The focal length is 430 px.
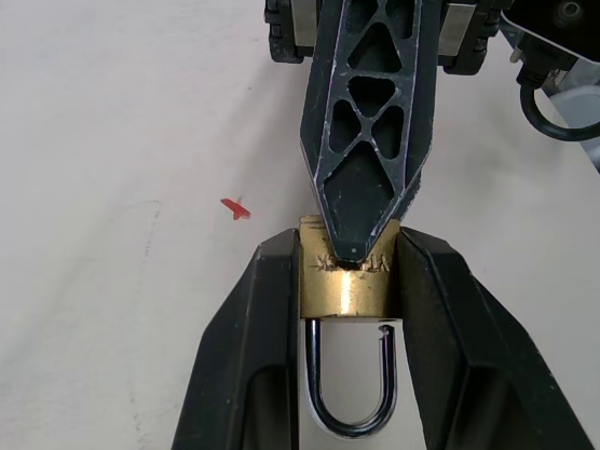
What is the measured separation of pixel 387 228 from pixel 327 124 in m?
0.027

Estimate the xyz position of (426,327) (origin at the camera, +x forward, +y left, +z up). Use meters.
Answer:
(0.074, -0.022, -0.018)

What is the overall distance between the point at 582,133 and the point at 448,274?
156 mm

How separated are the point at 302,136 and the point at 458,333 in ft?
0.167

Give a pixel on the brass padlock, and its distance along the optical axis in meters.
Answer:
[346, 281], 0.090 meters

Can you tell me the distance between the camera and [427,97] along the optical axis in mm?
88

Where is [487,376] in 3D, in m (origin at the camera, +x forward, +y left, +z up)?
(0.061, -0.027, -0.022)

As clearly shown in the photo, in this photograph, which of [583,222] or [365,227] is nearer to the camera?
[365,227]

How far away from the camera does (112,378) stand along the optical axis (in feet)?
0.526

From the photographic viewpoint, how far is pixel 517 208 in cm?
18.6

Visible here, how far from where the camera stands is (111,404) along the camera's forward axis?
15.6cm

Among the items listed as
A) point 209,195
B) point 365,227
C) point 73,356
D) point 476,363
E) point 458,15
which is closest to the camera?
point 476,363

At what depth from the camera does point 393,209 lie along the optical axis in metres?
0.088

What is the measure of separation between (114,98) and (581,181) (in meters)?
0.238

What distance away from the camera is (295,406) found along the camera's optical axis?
0.216ft

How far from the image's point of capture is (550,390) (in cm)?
5.9

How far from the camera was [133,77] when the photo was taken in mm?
237

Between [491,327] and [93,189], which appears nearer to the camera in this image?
[491,327]
